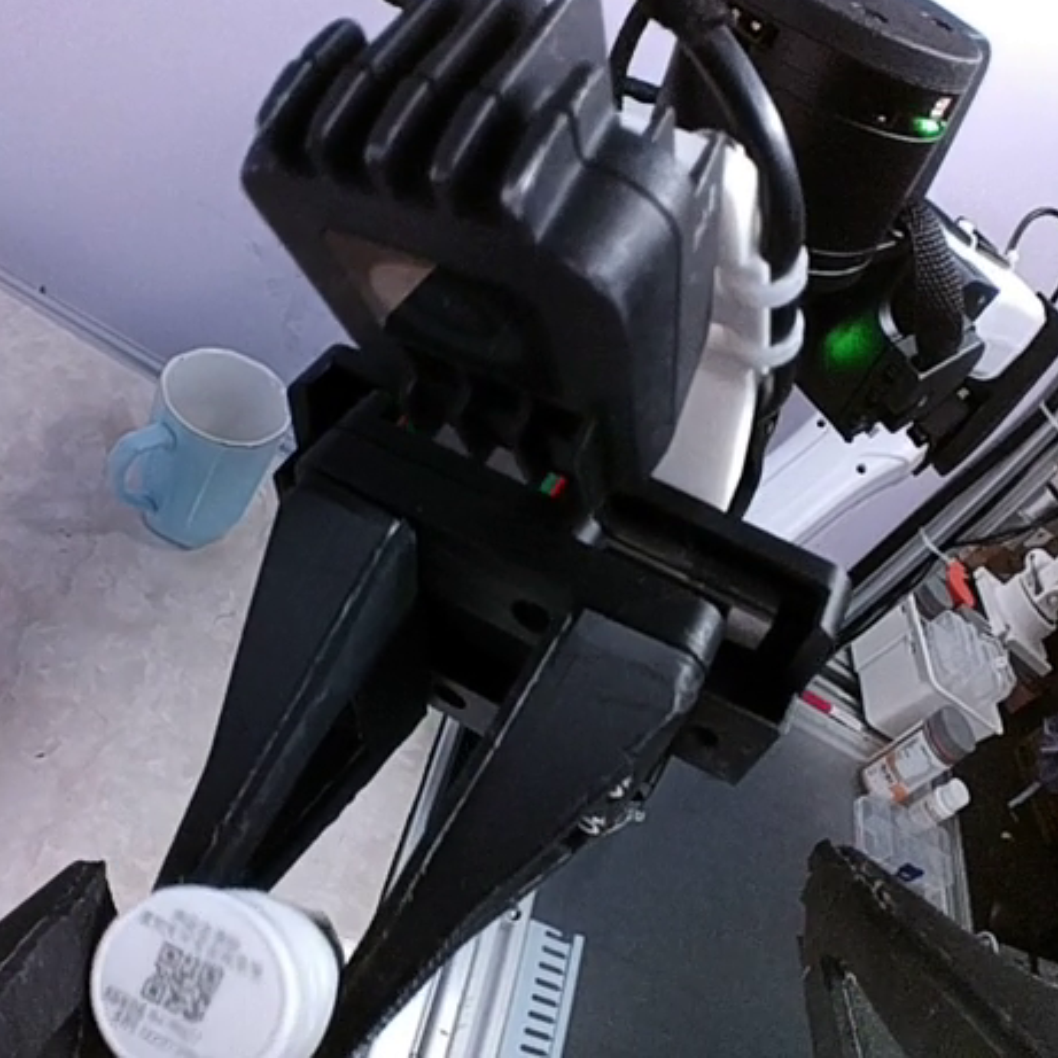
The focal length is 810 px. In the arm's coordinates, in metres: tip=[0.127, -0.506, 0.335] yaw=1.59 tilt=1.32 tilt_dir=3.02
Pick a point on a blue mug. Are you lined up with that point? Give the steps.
Blue mug: pixel (207, 448)
Where the gripper would land if lowered vertically: (459, 911)
Offset right in the picture ≈ -0.043 m
Offset up in the picture ≈ 0.311 m
Picture right, in the arm's axes = (cos(yaw), sin(yaw)) = (cos(1.59), sin(1.59)) = (-0.019, 1.000)
Picture up, in the arm's axes = (-sin(yaw), cos(yaw)) = (-1.000, -0.019)
Move = offset right × picture right + offset up × picture up = -0.043 × (-0.019, 1.000) + 0.311 × (-1.000, -0.019) = (-0.310, -0.049) m
Goal = tip + move = (0.127, -0.506) + (-0.310, -0.049) = (-0.183, -0.555) m
Distance to move = √((-0.310)² + (-0.049)²) = 0.314 m
Lined up (within 0.02 m)? 0.314 ≥ 0.02, so no
